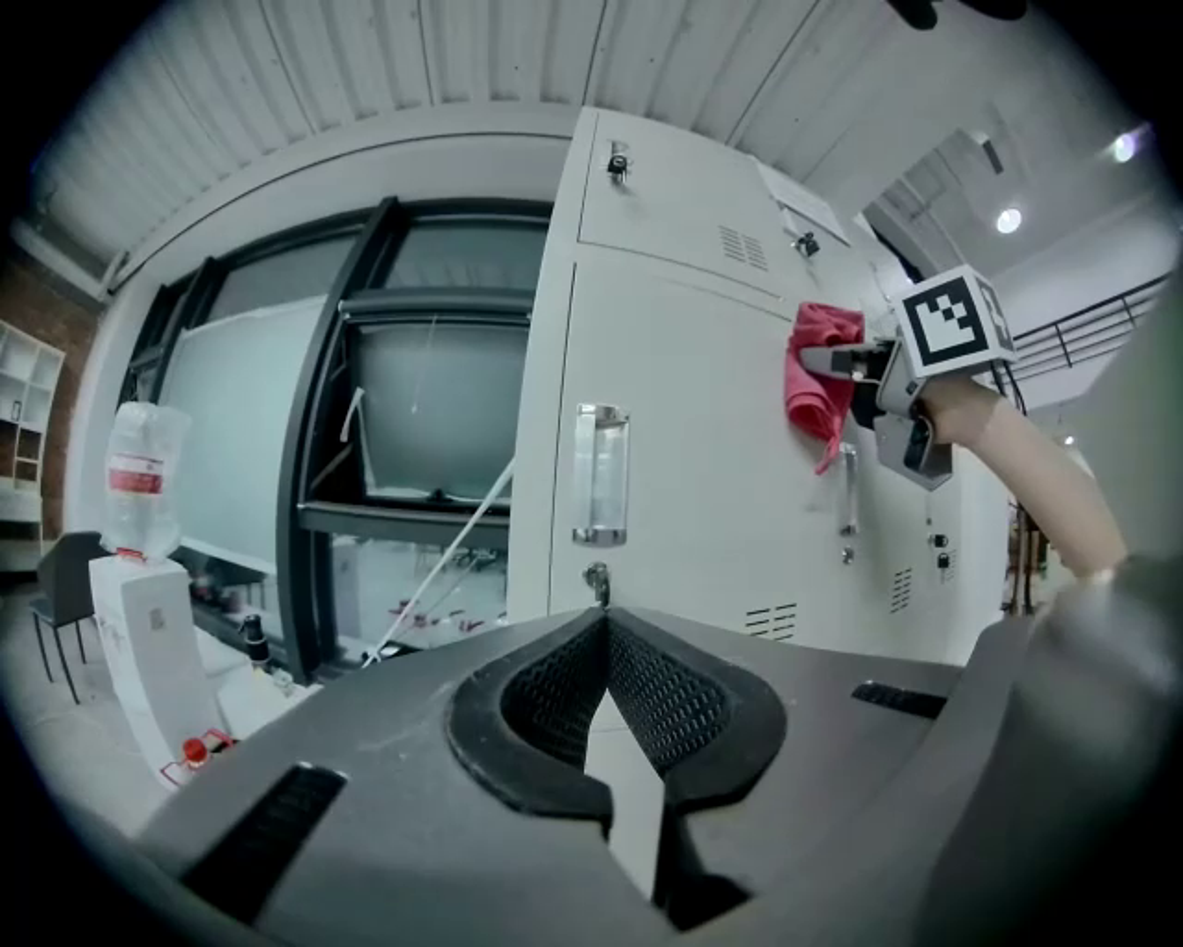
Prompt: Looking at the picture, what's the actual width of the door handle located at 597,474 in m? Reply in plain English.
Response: The breadth of the door handle located at 597,474 is about 0.04 meters.

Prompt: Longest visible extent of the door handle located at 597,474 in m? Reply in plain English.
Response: At full length, the door handle located at 597,474 measures close to 0.11 meters.

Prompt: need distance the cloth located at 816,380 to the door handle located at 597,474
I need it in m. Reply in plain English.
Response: The distance from the cloth located at 816,380 to the door handle located at 597,474 is 0.24 meters.

